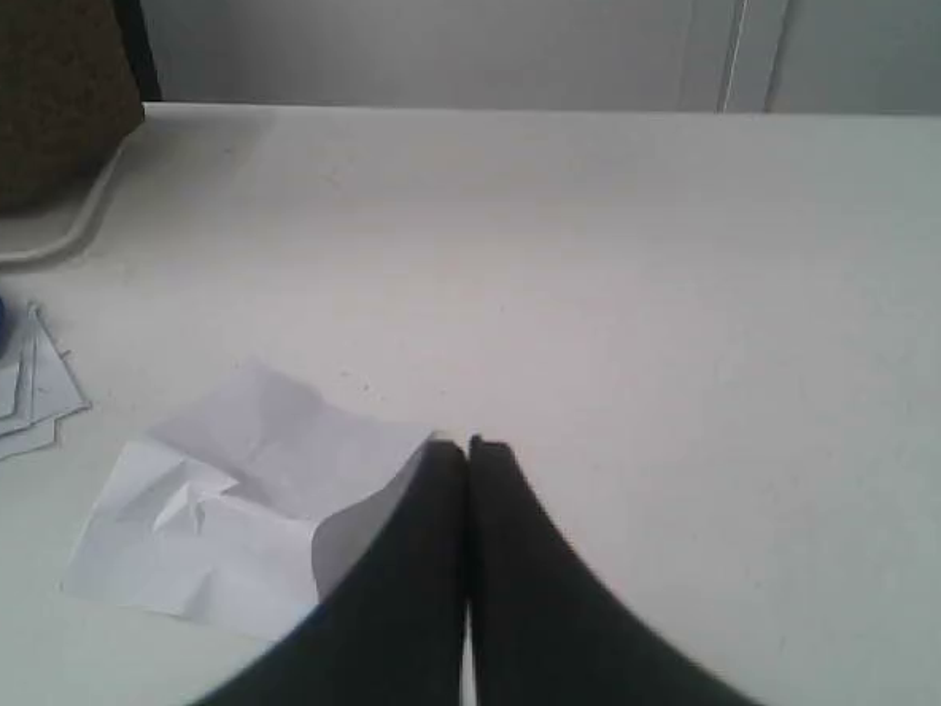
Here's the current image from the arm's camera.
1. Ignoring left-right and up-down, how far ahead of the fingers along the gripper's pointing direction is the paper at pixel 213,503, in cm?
The paper at pixel 213,503 is 15.7 centimeters ahead.
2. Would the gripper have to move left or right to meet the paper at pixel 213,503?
My answer: left.
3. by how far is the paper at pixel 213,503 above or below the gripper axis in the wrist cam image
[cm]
Just 11.4 centimeters down.
